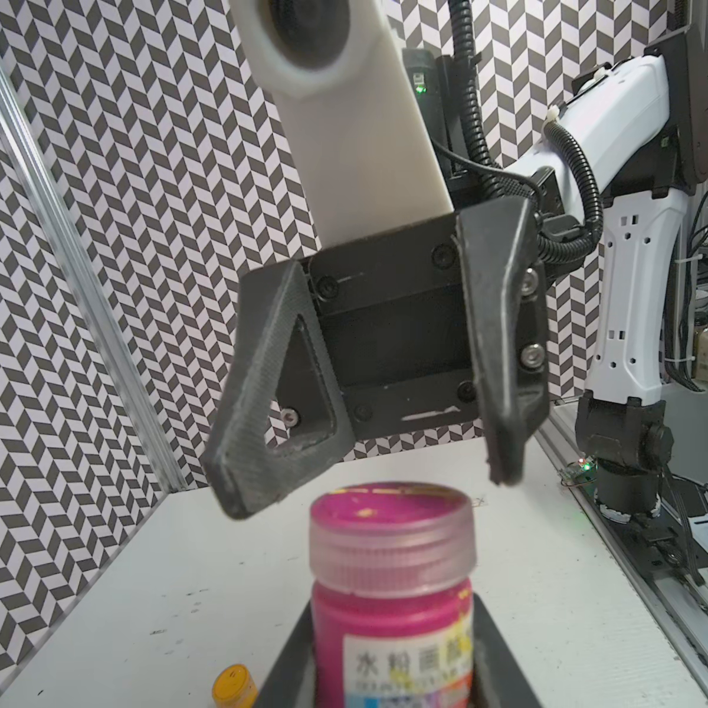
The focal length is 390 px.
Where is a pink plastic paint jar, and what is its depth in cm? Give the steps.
Location: (407, 628)
Endpoints: (312, 595), (471, 595)
Size in pixels = 471 - 312 = 159 px
Actual size ≈ 2.9 cm
Depth = focal length · actual size / size in pixels = 390 · 2.9 / 159 = 7.1 cm
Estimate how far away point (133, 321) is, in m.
0.72
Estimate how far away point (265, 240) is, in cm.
66.2
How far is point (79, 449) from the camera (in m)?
0.62
